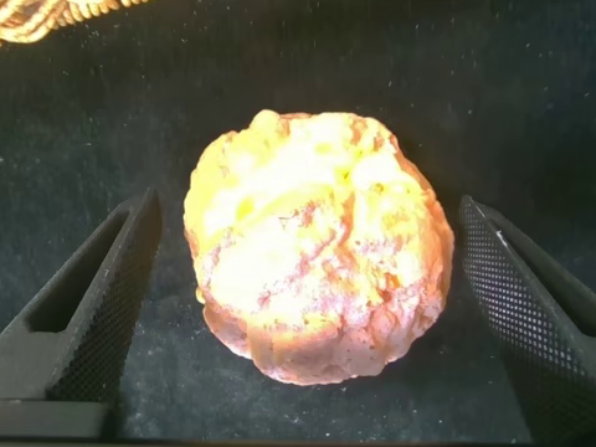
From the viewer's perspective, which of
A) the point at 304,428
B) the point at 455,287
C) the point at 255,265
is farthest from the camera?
the point at 304,428

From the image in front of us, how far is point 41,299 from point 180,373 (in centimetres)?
7.9

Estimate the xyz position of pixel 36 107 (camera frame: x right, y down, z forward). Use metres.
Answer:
(-0.087, -0.039, 0.129)

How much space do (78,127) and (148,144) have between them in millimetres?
24

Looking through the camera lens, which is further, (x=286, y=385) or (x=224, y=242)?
(x=286, y=385)

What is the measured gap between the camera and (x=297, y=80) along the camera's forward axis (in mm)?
125

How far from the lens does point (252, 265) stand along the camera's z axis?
0.091 metres

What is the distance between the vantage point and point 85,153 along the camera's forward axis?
0.437 feet

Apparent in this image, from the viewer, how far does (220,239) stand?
0.313 feet

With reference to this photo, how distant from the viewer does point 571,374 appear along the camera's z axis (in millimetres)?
78

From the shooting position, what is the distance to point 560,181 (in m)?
0.133

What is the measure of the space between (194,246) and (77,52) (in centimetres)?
7.6

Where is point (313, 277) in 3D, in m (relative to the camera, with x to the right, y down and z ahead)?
(0.003, 0.012, 0.089)

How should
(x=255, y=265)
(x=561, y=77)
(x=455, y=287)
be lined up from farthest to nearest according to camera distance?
(x=455, y=287) > (x=561, y=77) > (x=255, y=265)

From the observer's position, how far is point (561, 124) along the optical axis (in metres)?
0.128

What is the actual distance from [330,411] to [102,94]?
14.4 centimetres

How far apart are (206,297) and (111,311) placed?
0.024 meters

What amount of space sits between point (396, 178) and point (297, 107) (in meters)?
0.045

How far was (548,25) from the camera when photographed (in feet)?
0.394

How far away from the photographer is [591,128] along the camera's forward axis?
128mm

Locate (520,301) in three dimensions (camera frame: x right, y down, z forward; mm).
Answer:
(51, 18, 95)

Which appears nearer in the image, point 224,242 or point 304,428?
point 224,242
